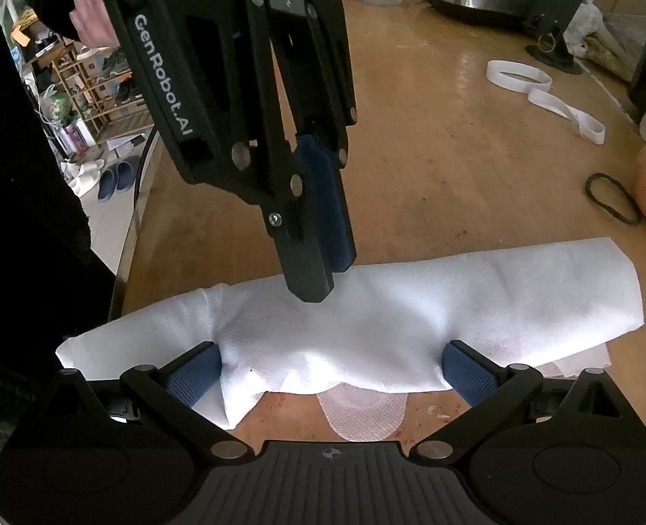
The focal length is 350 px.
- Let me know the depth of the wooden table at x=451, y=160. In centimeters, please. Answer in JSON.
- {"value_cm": 19.7}
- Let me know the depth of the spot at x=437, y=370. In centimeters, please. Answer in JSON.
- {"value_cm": 13.0}
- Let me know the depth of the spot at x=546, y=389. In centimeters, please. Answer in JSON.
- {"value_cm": 7.7}
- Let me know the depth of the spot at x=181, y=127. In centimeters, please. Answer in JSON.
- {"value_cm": 7.5}
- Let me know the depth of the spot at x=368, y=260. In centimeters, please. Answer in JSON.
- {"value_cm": 16.5}
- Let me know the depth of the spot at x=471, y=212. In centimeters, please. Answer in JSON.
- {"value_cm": 17.3}
